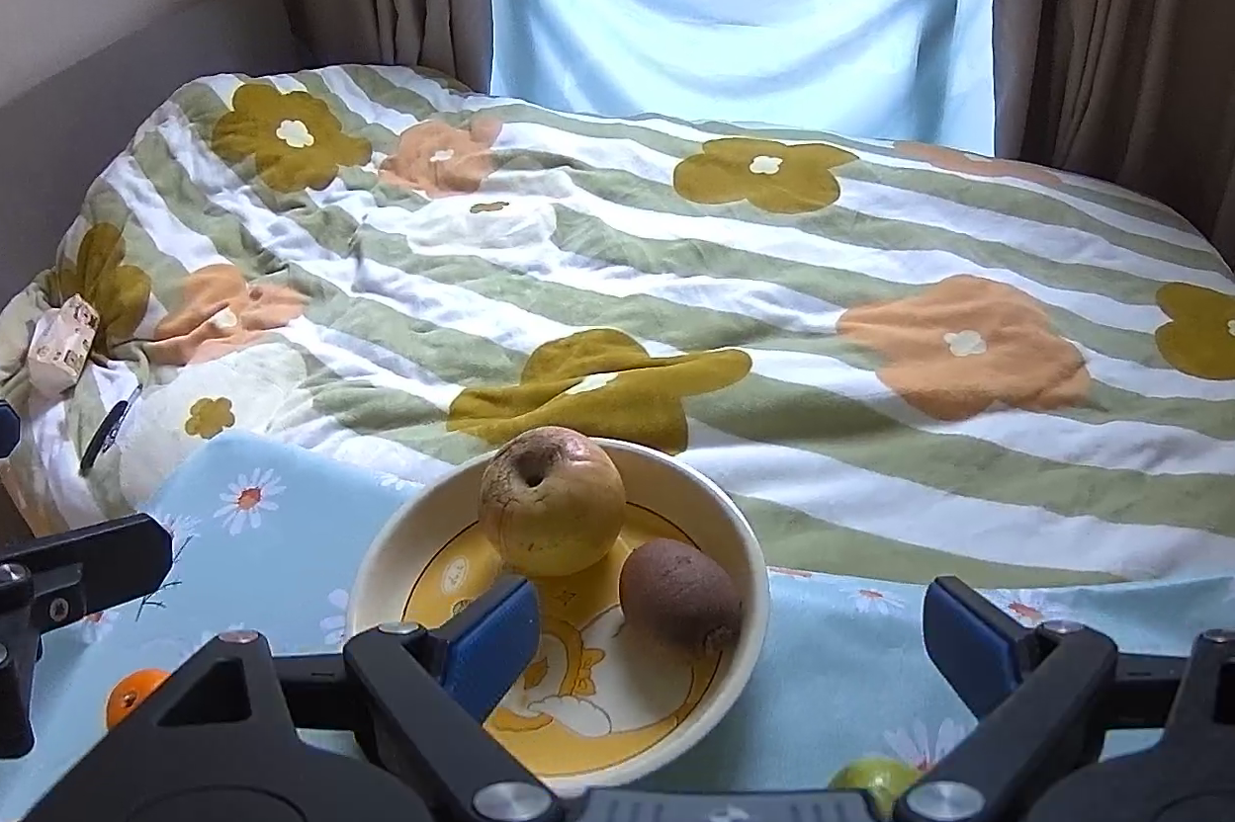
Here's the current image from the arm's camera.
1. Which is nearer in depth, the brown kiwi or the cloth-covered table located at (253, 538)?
brown kiwi
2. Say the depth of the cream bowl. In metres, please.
0.341
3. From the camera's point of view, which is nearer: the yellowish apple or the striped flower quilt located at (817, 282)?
yellowish apple
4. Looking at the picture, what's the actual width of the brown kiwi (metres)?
0.059
